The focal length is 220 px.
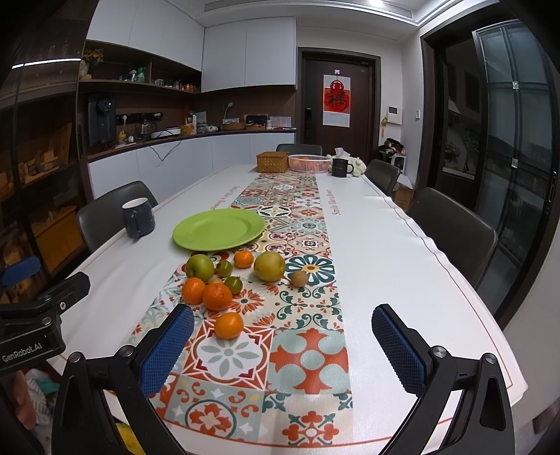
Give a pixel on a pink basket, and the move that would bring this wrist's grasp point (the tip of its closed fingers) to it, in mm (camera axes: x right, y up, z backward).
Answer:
(309, 163), offset (144, 466, -1005)

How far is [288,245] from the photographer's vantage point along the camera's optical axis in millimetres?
452

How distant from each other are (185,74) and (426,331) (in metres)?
2.69

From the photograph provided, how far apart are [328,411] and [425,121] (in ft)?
7.38

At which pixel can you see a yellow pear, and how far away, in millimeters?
(269, 266), 326 millimeters

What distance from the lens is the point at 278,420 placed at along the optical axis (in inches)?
6.16

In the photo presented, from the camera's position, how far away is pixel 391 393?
172 millimetres

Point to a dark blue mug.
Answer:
(138, 217)

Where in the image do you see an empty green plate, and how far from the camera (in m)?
(219, 229), 0.504 m

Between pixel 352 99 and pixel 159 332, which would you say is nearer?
pixel 159 332

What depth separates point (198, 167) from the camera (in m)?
1.86

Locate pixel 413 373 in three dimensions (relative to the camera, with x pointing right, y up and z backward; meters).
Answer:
(0.050, -0.051, -0.060)

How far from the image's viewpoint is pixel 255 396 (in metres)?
0.18

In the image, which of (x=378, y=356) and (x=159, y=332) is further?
(x=378, y=356)

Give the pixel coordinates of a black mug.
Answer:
(341, 167)

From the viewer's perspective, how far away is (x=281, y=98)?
204.7 cm

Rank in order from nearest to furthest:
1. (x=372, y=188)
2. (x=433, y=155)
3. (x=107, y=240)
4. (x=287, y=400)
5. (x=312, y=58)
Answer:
(x=287, y=400)
(x=107, y=240)
(x=372, y=188)
(x=433, y=155)
(x=312, y=58)

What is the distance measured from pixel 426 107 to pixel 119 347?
2.40 metres

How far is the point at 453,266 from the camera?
1.225 ft

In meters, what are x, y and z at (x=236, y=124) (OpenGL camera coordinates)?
(-0.516, 1.277, -2.080)

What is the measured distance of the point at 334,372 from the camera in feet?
0.67

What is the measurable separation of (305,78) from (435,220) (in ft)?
8.02

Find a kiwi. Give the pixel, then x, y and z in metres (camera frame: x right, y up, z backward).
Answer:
(299, 278), at (0.025, -0.058, -0.328)
